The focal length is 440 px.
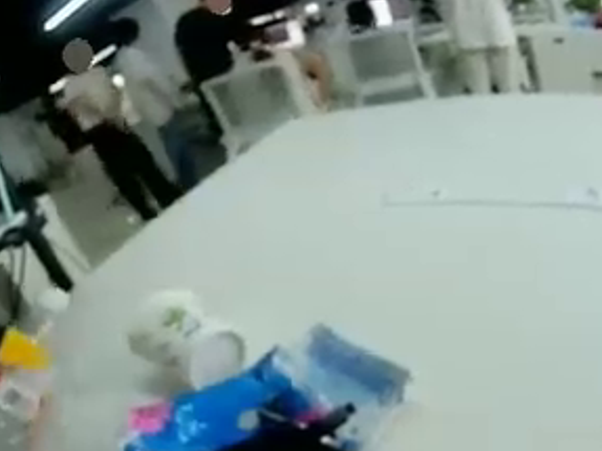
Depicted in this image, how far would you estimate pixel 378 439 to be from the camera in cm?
24.3

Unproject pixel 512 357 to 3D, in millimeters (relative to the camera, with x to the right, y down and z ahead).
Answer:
(149, 80, 272)

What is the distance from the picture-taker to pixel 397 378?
25.0 centimetres

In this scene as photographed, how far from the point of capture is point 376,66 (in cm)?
257.8

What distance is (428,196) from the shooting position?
537 millimetres

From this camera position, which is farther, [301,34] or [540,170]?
[301,34]

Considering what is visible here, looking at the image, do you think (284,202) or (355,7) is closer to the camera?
(284,202)

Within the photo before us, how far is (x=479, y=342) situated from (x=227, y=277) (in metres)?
0.290

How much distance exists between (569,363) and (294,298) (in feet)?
0.821

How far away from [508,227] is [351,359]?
0.817 ft

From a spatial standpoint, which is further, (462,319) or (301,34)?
(301,34)

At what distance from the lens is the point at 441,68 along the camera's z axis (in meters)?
2.905

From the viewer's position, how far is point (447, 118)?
84.6 cm

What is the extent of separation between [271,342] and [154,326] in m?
0.099

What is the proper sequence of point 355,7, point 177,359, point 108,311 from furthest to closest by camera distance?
point 355,7 > point 108,311 > point 177,359

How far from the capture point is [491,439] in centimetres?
22.0

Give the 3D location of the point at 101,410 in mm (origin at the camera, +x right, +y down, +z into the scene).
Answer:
(-174, 159, 337)

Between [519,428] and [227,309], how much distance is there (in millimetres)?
296

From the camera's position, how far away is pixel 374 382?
10.24 inches

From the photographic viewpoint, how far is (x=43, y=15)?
3.951m

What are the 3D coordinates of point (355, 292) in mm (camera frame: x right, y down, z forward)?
(49, 59, 395)

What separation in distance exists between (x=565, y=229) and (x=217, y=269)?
392 mm

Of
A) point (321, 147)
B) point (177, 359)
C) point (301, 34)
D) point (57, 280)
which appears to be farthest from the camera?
point (301, 34)
